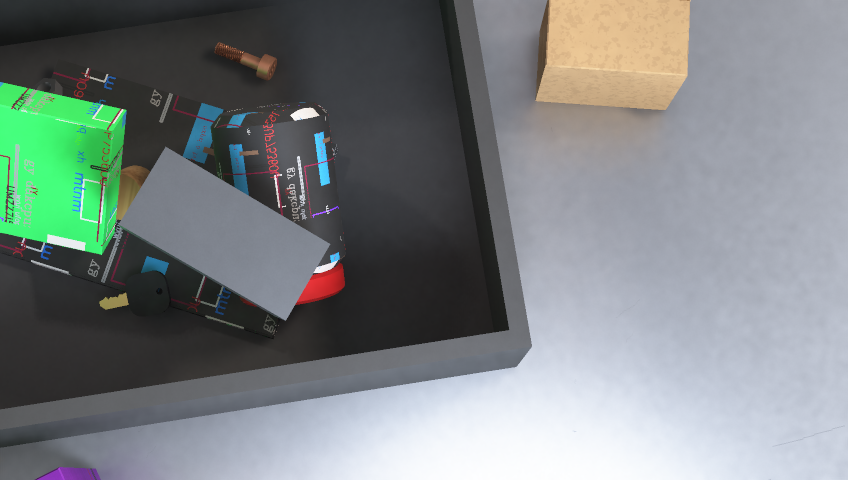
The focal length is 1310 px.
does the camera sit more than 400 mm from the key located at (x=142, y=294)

yes

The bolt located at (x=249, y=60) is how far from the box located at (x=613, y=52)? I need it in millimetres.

approx. 226 mm

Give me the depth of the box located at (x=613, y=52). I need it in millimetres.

approx. 755 mm

